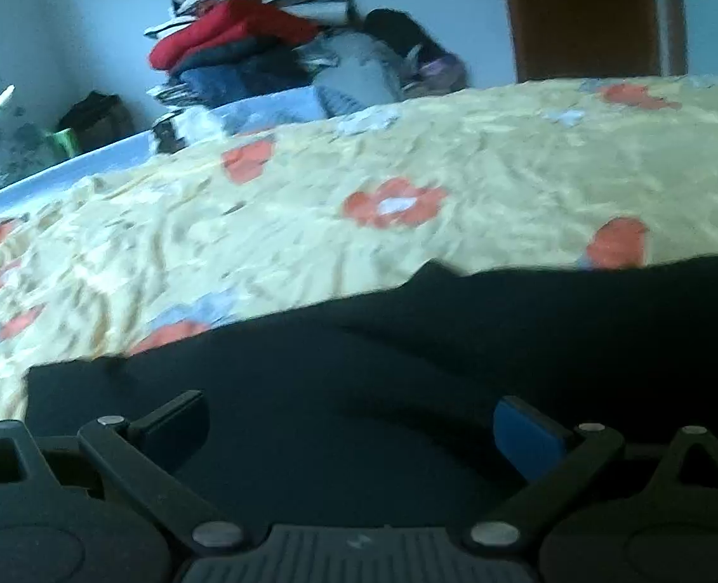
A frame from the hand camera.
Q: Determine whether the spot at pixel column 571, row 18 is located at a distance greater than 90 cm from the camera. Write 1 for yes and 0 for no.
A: 1
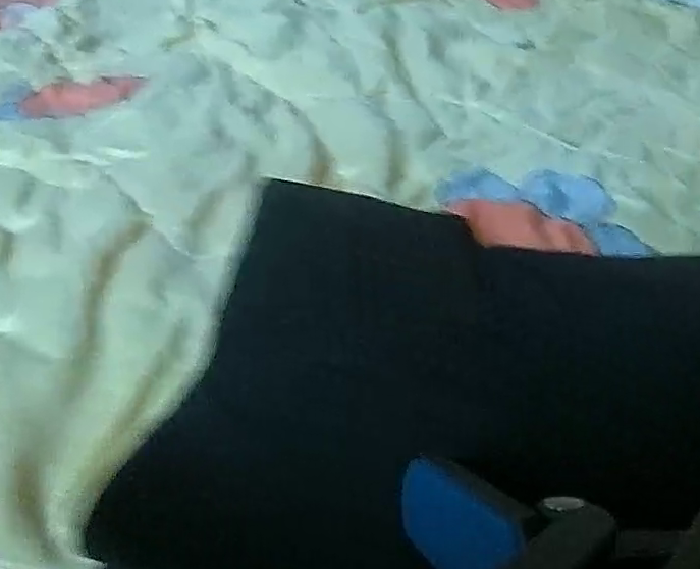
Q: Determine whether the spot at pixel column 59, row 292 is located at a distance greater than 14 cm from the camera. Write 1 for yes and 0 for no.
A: 1
